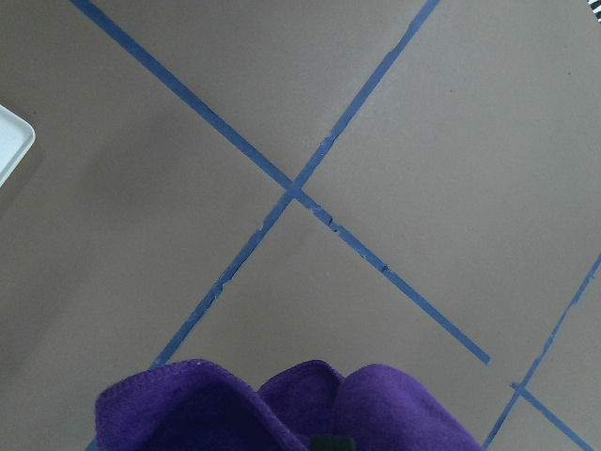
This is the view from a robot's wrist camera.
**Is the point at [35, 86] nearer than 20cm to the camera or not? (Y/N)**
N

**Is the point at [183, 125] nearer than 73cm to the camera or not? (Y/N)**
Y

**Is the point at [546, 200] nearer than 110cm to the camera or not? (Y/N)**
Y

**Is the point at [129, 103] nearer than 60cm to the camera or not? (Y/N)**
Y

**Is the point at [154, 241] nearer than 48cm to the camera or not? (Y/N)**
Y

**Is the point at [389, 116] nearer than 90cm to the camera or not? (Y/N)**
Y

